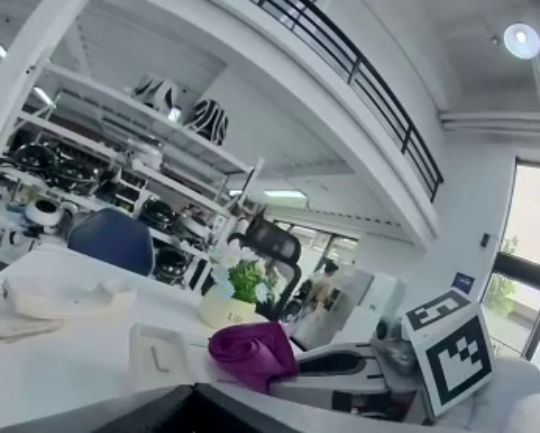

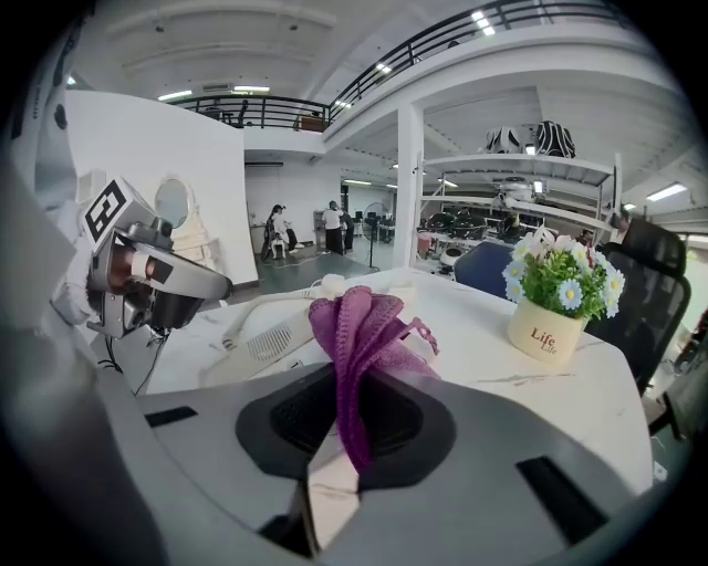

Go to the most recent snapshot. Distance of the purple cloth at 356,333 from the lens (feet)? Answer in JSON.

{"estimate_ft": 0.3}

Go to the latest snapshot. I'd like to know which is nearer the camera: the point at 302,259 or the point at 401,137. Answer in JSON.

{"estimate": "point at 401,137"}

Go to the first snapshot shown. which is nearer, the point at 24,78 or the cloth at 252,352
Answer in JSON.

{"estimate": "cloth at 252,352"}

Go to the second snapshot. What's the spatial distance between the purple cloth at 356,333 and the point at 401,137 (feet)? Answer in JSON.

{"estimate_ft": 8.0}

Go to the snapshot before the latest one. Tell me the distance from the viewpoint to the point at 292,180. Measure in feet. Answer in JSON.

{"estimate_ft": 14.0}

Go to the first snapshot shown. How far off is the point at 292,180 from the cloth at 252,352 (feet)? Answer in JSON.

{"estimate_ft": 13.7}

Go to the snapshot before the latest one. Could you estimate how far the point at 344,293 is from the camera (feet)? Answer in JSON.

{"estimate_ft": 12.9}

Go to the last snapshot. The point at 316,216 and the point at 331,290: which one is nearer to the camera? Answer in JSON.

{"estimate": "point at 331,290"}

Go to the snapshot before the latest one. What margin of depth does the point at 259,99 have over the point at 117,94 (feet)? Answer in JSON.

{"estimate_ft": 4.0}

